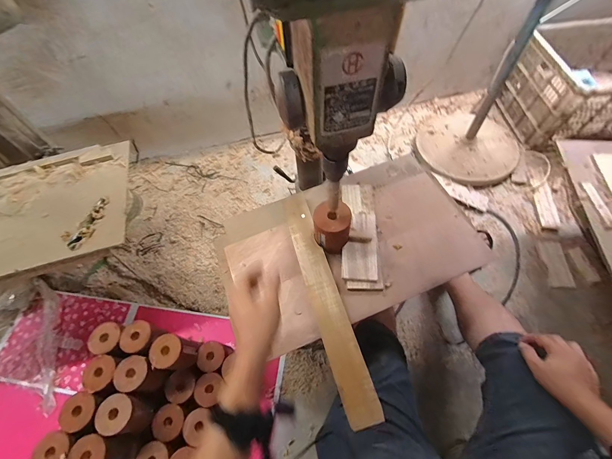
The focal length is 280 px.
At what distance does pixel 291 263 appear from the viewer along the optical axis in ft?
2.081

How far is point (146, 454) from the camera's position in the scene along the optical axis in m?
0.663

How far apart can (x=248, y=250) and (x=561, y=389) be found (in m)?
0.624

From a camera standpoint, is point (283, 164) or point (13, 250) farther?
point (283, 164)

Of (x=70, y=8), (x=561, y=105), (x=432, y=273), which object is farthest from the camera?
(x=561, y=105)

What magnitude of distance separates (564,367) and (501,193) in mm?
784

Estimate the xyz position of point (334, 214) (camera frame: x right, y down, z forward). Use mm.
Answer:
(58, -31, 578)

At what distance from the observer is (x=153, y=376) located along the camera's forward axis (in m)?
0.676

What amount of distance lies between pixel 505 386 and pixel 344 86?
592 mm

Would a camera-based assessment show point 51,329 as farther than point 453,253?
Yes

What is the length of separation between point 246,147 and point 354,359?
106.2cm

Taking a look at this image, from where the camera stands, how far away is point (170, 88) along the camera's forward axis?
1051mm

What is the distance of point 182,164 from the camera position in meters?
1.236

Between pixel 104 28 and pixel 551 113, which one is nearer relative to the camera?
pixel 104 28

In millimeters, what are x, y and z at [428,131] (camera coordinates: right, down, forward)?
(534, -426, 1214)

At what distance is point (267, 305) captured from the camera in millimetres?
386

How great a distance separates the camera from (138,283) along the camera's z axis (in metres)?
0.968

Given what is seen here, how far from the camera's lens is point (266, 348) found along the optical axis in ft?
1.203

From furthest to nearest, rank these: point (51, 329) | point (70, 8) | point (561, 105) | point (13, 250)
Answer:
1. point (561, 105)
2. point (51, 329)
3. point (70, 8)
4. point (13, 250)

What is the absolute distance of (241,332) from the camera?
0.368m

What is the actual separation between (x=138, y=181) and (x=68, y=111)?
1.064 feet

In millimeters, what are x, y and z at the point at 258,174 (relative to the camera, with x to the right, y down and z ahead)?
(-208, -241, 1212)

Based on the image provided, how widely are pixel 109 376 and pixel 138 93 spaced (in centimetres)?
95.4
